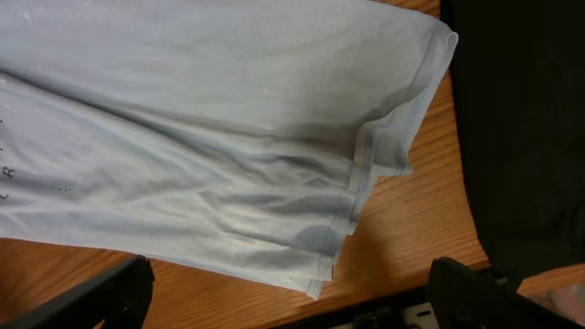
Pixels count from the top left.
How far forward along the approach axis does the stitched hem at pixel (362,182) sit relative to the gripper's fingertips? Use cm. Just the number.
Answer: 20.2
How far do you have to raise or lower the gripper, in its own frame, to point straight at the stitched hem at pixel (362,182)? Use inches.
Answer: down 3.0
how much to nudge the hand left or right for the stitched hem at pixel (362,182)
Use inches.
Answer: right 2.9
